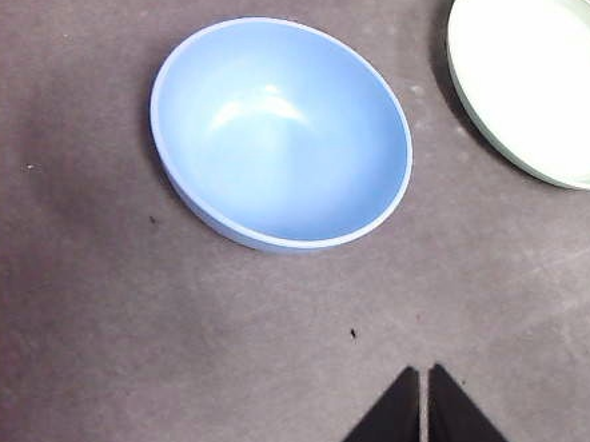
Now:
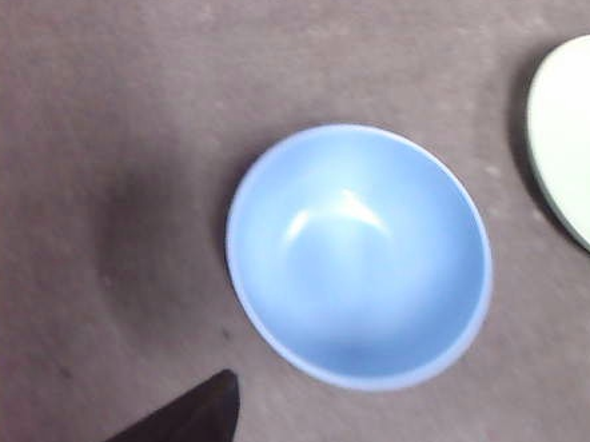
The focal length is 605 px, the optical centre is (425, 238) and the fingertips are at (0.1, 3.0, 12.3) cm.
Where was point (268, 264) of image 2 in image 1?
[194, 143]
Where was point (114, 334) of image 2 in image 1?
[38, 215]
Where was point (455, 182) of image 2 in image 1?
[377, 75]
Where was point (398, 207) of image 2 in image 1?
[322, 104]
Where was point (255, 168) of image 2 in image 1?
[176, 51]
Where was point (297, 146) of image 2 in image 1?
[218, 33]
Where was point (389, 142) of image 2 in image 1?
[310, 35]
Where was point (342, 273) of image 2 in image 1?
[268, 163]
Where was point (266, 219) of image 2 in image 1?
[190, 103]
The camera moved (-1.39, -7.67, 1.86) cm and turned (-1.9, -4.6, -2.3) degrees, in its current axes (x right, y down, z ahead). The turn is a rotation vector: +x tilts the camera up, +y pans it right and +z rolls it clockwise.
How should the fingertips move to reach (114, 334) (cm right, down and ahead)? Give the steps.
Same point in image 1: (38, 215)
Lens distortion: small
Corrected for the turn = (38, 215) rotated by (1.9, 4.6, 2.3) degrees = (104, 182)
Shift in y = 182 − 334 = -152 px
Pixels from centre = 182 − 238 = -56 px
Depth = (focal length × move down − pixels from centre × move ahead) ÷ shift = (605 × (-7.67) − (-56) × 1.86) ÷ (-152) = (-4640.35 − (-104.16)) ÷ (-152) = -4536.19 ÷ (-152) = 29.8 cm
Right of the camera = (x − centre x) × depth ÷ focal length = (114 − 425) × 29.8 ÷ 605 = -15.3 cm
Down from the camera = (y − centre y) × depth ÷ focal length = (334 − 238) × 29.8 ÷ 605 = 4.7 cm
From the fingertips = (right, down, depth) − fingertips = (-15.3, 4.7, 29.8) − (0.1, 3.0, 12.3) = (-15.4, 1.7, 17.5) cm
Between the fingers? no
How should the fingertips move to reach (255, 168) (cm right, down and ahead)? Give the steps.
Same point in image 1: (176, 51)
Lens distortion: small
Corrected for the turn = (176, 51) rotated by (1.9, 4.6, 2.3) degrees = (237, 26)
Shift in y = 26 − 168 = -142 px
Pixels from centre = 26 − 238 = -212 px
Depth = (focal length × move down − pixels from centre × move ahead) ÷ shift = (605 × (-7.67) − (-212) × 1.86) ÷ (-142) = (-4640.35 − (-394.32)) ÷ (-142) = -4246.03 ÷ (-142) = 29.9 cm
Right of the camera = (x − centre x) × depth ÷ focal length = (255 − 425) × 29.9 ÷ 605 = -8.4 cm
Down from the camera = (y − centre y) × depth ÷ focal length = (168 − 238) × 29.9 ÷ 605 = -3.5 cm
From the fingertips = (right, down, depth) − fingertips = (-8.4, -3.5, 29.9) − (0.1, 3.0, 12.3) = (-8.5, -6.5, 17.6) cm
Between the fingers? no
